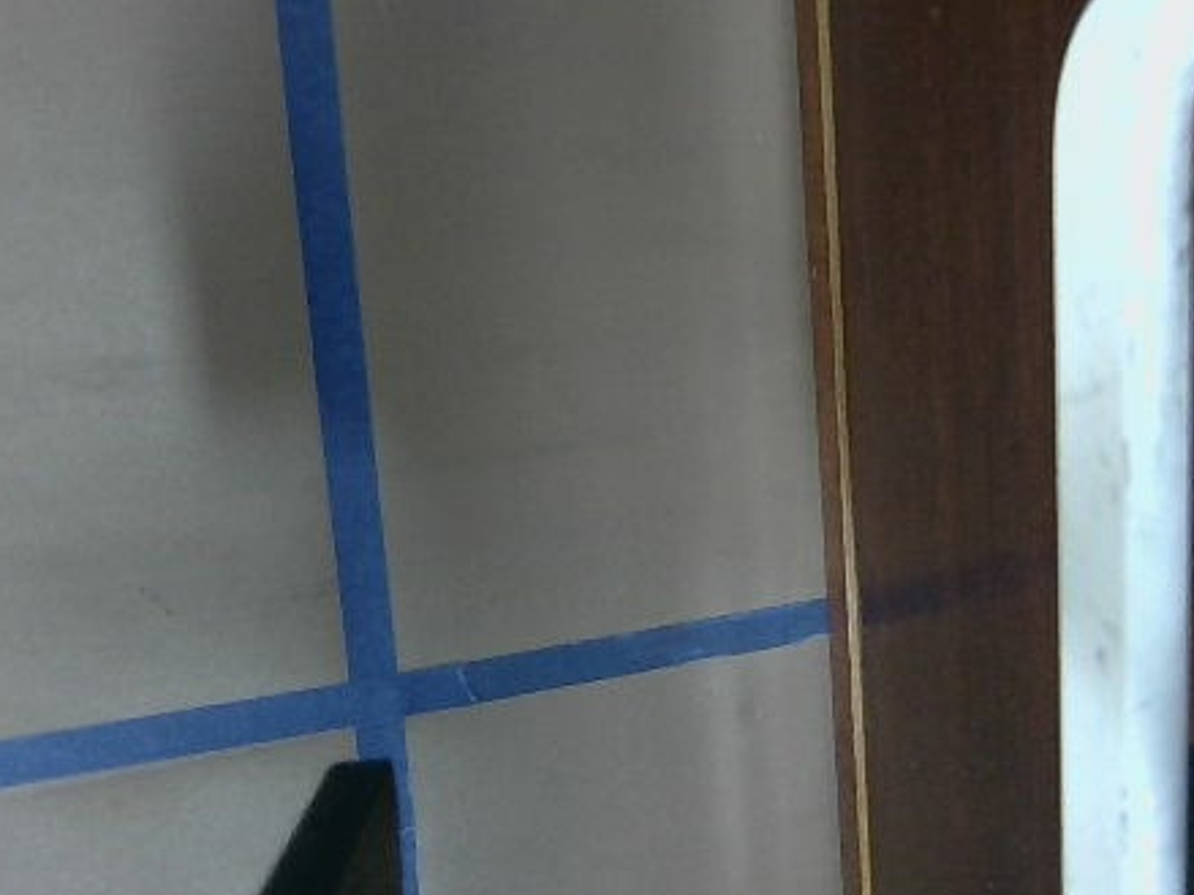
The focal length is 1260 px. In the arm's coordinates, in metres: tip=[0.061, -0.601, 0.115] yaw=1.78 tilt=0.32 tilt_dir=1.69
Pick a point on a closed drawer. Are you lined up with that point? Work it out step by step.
Closed drawer: at (964, 218)
Spot straight below the gripper: (562, 525)
Gap right in the picture ≈ 0.057 m
Gap up in the picture ≈ 0.068 m
Picture right, in the arm's axes = (cos(yaw), sin(yaw)) = (cos(1.78), sin(1.78)) = (-0.208, 0.978)
Picture up, in the arm's axes = (-sin(yaw), cos(yaw)) = (-0.978, -0.208)
Move = gap right × picture right + gap up × picture up = 0.057 × (-0.208, 0.978) + 0.068 × (-0.978, -0.208) = (-0.078, 0.042) m
Goal = tip + move = (0.061, -0.601) + (-0.078, 0.042) = (-0.017, -0.559) m
Distance to move = √((-0.078)² + 0.042²) = 0.089 m
Lined up (within 0.02 m)? 0.089 ≥ 0.02, so no
